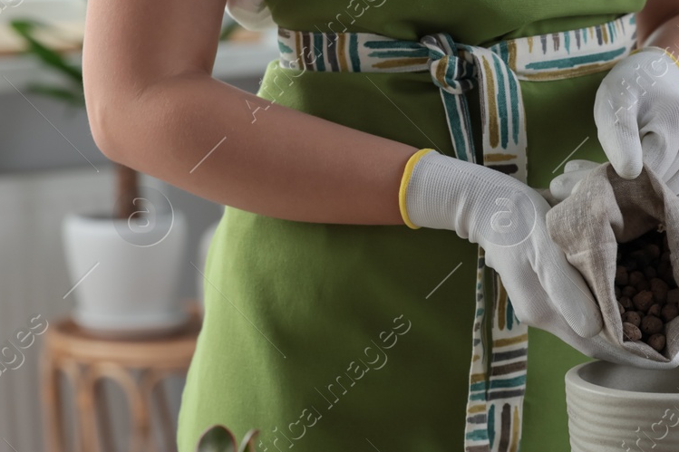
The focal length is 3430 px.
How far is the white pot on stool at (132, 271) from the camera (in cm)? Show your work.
Opposite edges: (63, 247), (185, 247)
Actual size parallel to the image plane ≈ 18.1 cm
Apparent size = 185 - 63 = 122 px
Depth = focal length * actual size / apparent size = 3430 * 18.1 / 122 = 508.9 cm
